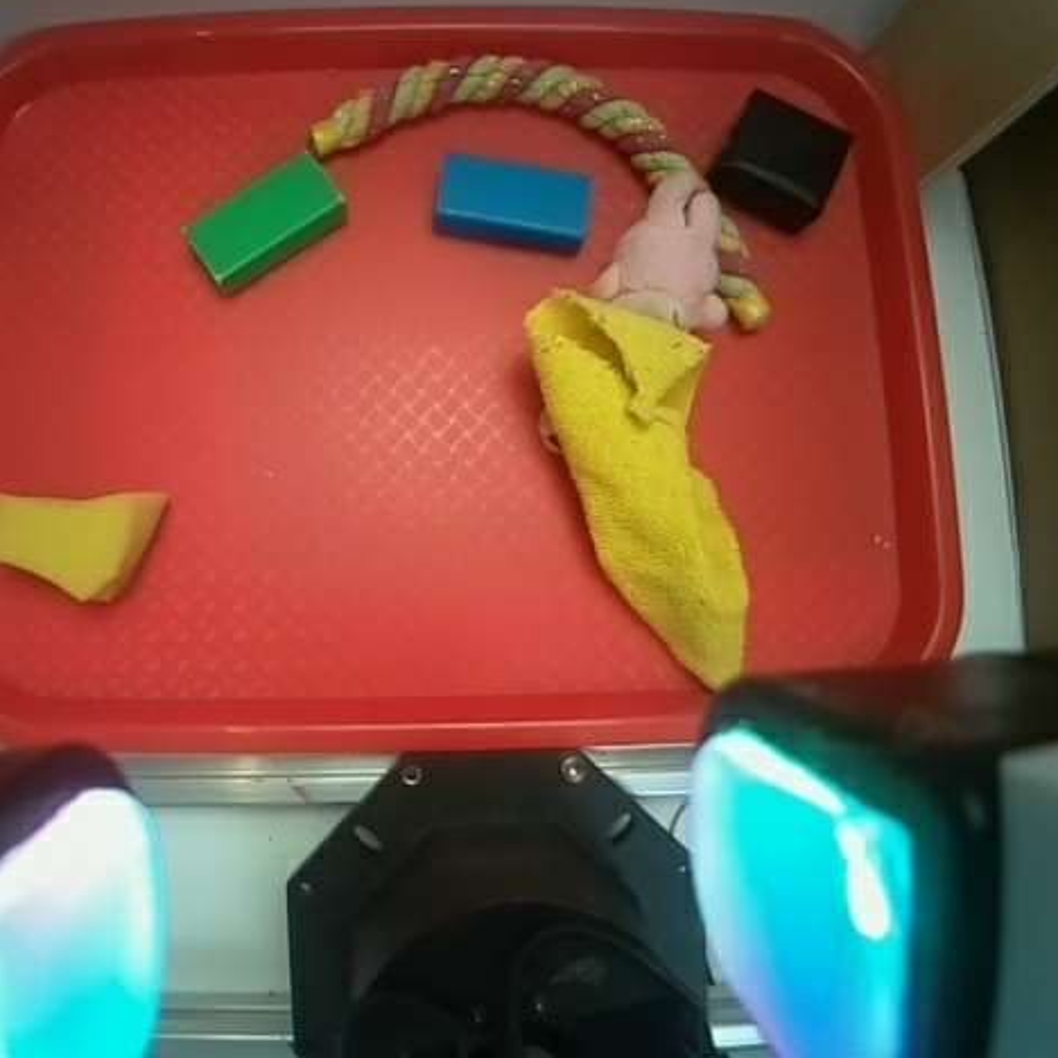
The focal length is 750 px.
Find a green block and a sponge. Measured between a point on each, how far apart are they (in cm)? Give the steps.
Green block: pixel (267, 220), depth: about 29.3 cm
Sponge: pixel (75, 541), depth: about 27.2 cm
Difference in the image plane: about 14.3 cm
Depth difference = 29.3 - 27.2 = 2.1 cm
Straight-line distance = sqrt(difference in the image plane^2 + depth difference^2) = sqrt(14.3^2 + 2.1^2) = 14.5 cm
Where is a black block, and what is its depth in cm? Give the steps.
Pixel: (783, 159)
Edges: (753, 216), (806, 111)
Apparent span = sqrt((806 - 753)^2 + (216 - 111)^2) = 118 px
Real span: about 4.9 cm
Depth = focal length * real span / apparent span = 750 * 4.9 / 118 = 31.1 cm
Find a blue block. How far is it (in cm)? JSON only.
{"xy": [514, 200], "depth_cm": 29.4}
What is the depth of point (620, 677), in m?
0.289
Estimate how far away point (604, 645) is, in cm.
29.0
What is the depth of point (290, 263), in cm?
30.2
